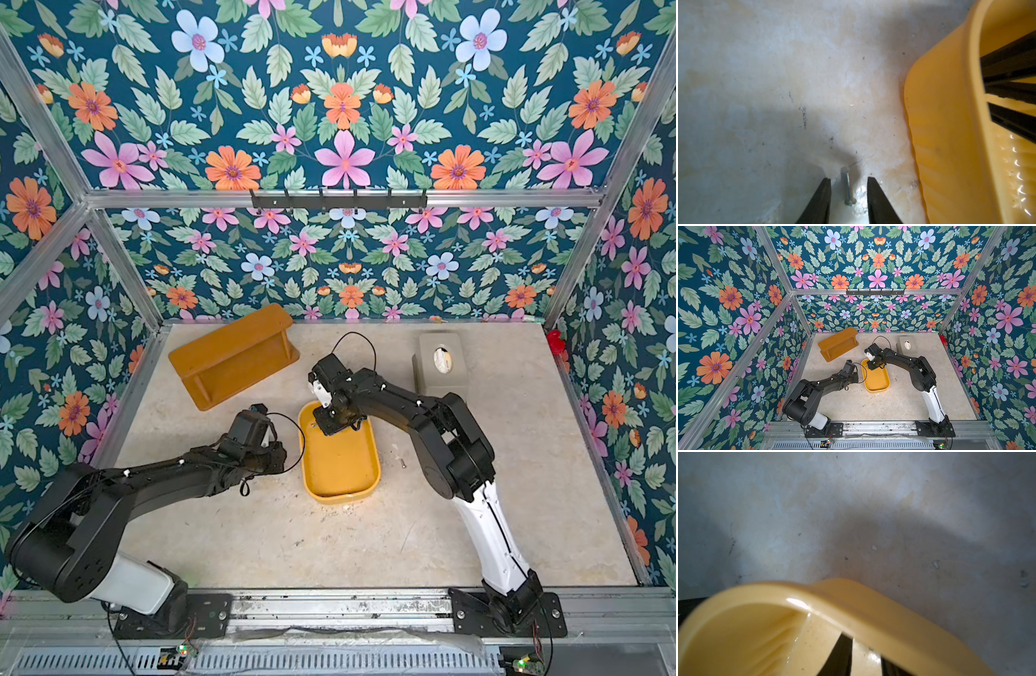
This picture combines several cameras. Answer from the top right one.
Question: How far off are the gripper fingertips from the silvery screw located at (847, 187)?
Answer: ~9 mm.

